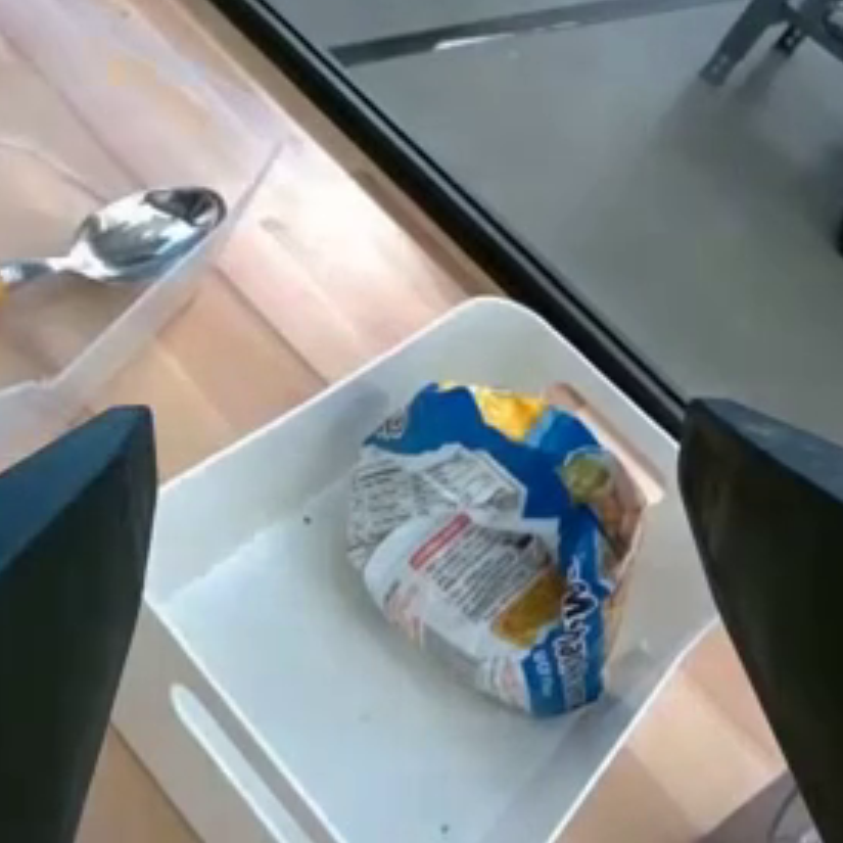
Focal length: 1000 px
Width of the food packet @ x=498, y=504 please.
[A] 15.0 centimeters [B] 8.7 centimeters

[B]

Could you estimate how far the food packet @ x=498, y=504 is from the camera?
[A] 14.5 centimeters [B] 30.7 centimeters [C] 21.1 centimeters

[B]

